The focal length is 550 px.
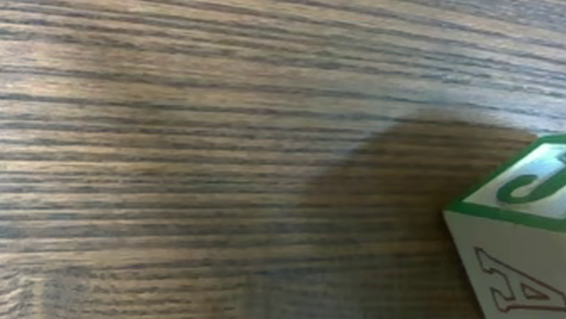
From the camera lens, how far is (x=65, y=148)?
81 mm

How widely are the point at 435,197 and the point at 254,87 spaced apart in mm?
43

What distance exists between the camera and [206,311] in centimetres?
9.1

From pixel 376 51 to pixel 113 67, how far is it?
4.6 cm

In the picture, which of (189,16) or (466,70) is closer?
(189,16)

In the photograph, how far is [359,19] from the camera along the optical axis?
0.327 feet

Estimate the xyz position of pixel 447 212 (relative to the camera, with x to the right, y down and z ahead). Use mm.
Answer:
(32, 10, 107)

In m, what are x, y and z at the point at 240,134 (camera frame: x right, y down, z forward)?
(-0.007, -0.004, 0.092)

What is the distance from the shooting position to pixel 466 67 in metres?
0.110

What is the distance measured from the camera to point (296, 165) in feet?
0.317

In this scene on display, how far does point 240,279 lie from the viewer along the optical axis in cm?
9.3

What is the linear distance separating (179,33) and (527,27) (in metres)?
0.070

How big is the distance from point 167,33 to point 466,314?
0.081 metres

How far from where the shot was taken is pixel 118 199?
0.085m

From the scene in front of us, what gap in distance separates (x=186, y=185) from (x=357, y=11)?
0.139ft

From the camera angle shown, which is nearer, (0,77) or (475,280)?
(0,77)

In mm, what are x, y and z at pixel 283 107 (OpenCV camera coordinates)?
(0, -9, 95)

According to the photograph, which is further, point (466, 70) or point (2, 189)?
point (466, 70)

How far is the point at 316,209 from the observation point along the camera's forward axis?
0.323 ft

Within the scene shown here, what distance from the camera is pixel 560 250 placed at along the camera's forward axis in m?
0.086

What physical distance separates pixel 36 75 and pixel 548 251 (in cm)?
8.3
